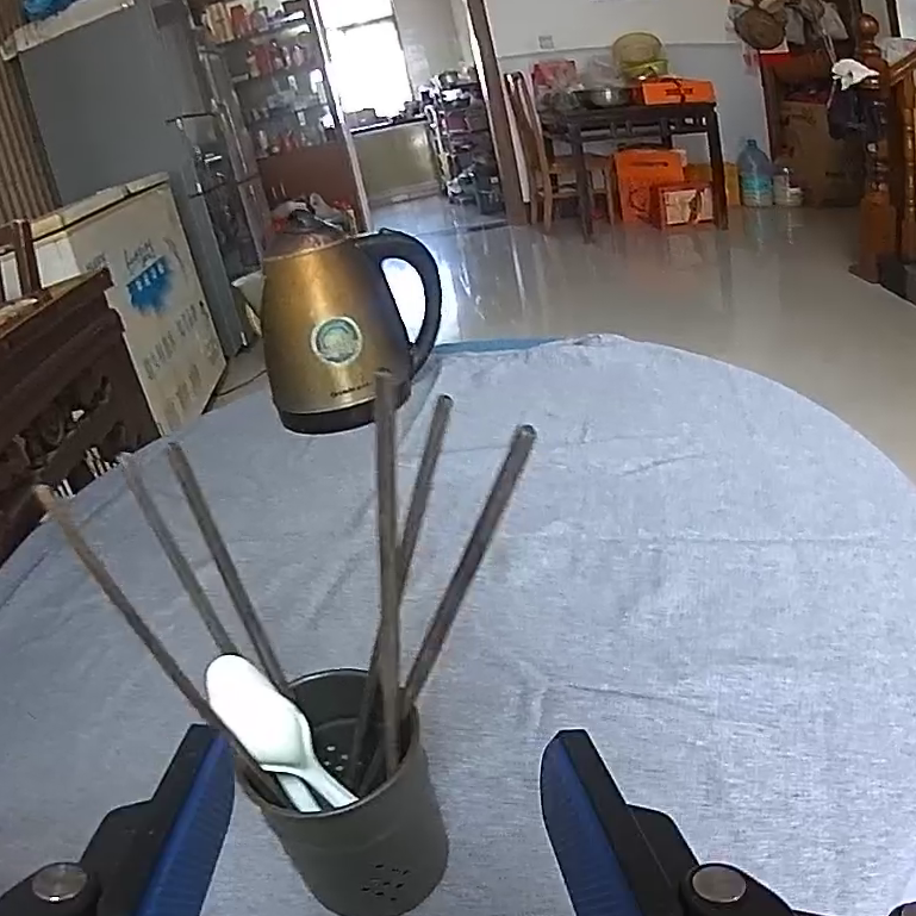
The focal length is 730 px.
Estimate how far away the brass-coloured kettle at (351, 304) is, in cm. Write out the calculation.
Physical size ≈ 20.6 cm
Opposite edges: (351, 236), (351, 427)
Size in pixels = 427 - 236 = 191 px
Depth = focal length · physical size / size in pixels = 730 · 20.6 / 191 = 78.7 cm
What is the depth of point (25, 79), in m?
2.383
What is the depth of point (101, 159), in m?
2.616
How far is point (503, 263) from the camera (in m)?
3.484
